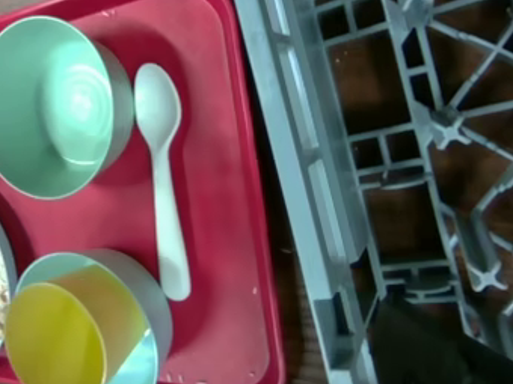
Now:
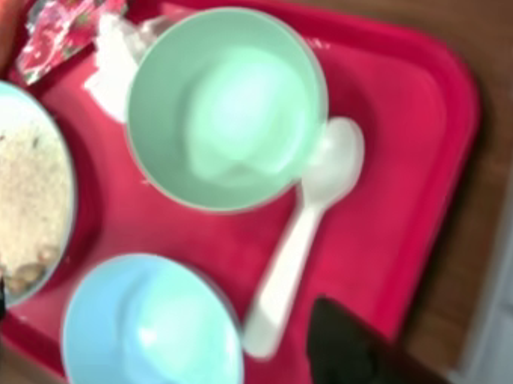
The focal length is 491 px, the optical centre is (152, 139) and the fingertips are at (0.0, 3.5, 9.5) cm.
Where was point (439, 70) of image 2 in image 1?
out of view
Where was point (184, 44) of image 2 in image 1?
out of view
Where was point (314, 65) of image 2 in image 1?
[88, 37]
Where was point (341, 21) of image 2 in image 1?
out of view
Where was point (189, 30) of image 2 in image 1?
out of view
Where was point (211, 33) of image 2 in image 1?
[13, 52]
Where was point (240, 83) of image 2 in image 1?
[68, 78]
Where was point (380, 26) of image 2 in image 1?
out of view
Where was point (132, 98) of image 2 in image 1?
out of view
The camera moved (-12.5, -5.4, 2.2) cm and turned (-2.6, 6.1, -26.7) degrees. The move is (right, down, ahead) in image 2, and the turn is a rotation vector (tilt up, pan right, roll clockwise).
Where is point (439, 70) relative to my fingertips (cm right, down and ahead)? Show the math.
Match in image 1: out of view, so can't triangulate
Depth ≈ 27.4 cm
Right of the camera ≈ 16.2 cm
Down from the camera ≈ -3.9 cm
From the fingertips = (right, down, depth) - fingertips = (16.2, -3.9, 27.4) - (0.0, 3.5, 9.5) = (16.2, -7.4, 17.9) cm
If I closed now, would that point be between the fingertips? no
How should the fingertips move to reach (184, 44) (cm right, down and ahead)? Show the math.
Match in image 1: out of view, so can't triangulate
Depth ≈ 31.0 cm
Right of the camera = (x - centre x) · depth / focal length = (184 - 152) · 31.0 / 491 = 2.0 cm
Down from the camera = (y - centre y) · depth / focal length = (44 - 139) · 31.0 / 491 = -6.0 cm
From the fingertips = (right, down, depth) - fingertips = (2.0, -6.0, 31.0) - (0.0, 3.5, 9.5) = (2.0, -9.5, 21.5) cm
If I closed now, would that point be between the fingertips? no
